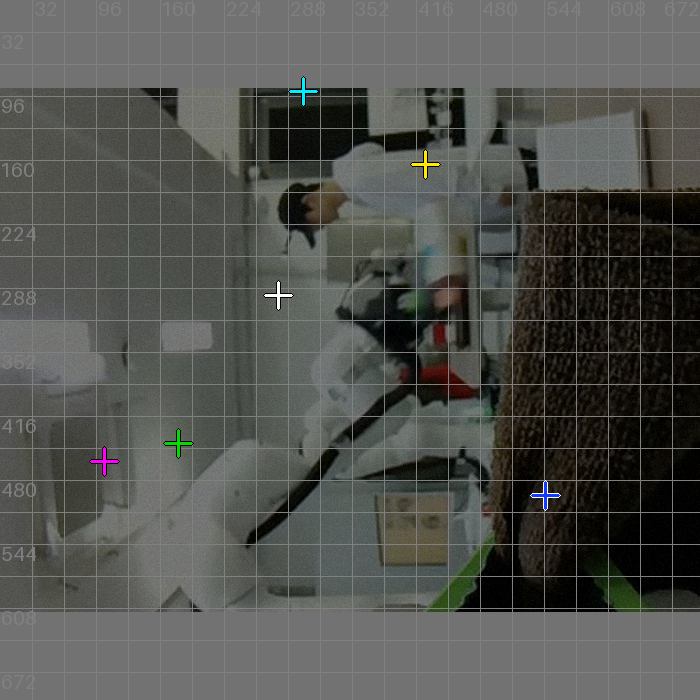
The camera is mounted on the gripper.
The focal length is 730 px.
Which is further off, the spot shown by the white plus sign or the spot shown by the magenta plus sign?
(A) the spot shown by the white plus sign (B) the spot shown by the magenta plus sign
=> A
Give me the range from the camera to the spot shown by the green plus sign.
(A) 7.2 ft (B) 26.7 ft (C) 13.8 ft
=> C
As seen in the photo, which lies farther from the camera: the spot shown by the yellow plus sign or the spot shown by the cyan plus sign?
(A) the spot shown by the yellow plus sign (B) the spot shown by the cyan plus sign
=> B
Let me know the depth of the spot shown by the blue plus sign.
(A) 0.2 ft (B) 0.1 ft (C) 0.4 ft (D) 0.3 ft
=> C
